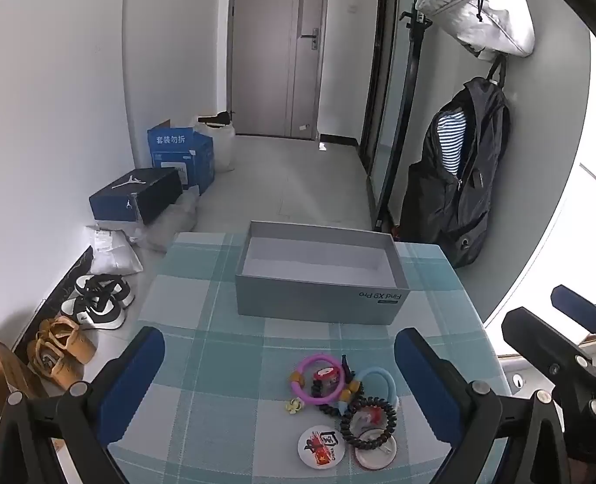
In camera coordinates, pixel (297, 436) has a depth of 0.19 m.
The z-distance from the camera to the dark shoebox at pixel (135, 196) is 0.80 m.
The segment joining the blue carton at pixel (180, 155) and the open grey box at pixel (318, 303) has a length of 1.23 m.
